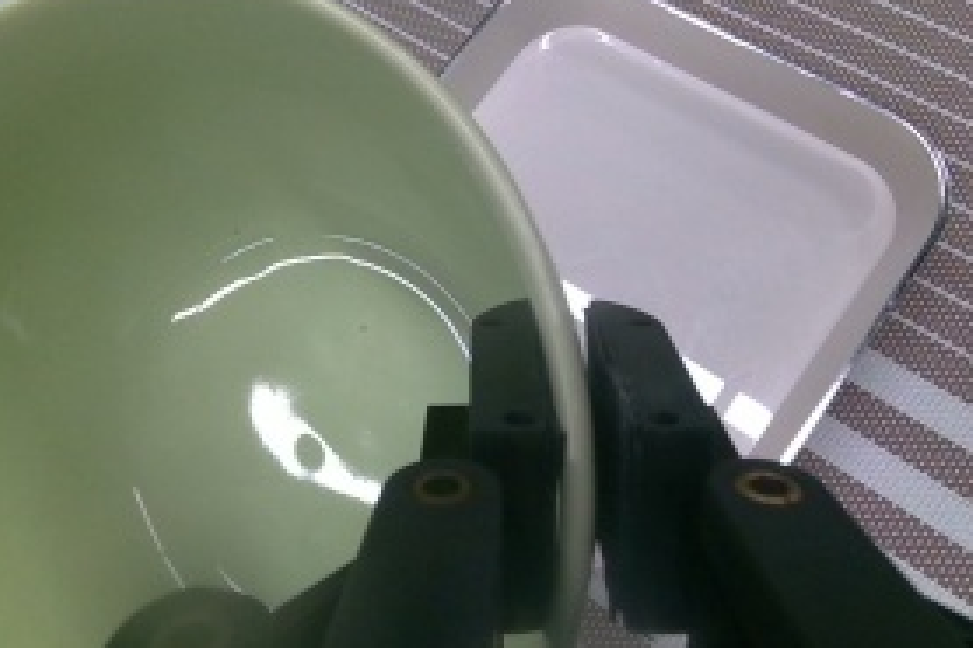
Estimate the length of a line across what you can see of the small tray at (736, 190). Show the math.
Physical span ≈ 15.7 cm
Edges: (458, 50), (876, 320)
Span in pixels = sqrt((876 - 458)^2 + (320 - 50)^2) = 498 px
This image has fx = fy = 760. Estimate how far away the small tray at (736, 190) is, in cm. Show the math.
Distance from the camera = focal length * physical span / span in pixels = 760 * 15.7 / 498 = 24.0 cm
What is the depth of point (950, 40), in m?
0.235
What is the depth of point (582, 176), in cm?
24.6
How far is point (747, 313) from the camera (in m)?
0.222
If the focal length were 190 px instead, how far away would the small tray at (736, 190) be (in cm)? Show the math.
Distance from the camera = focal length * physical span / span in pixels = 190 * 15.7 / 498 = 6.0 cm
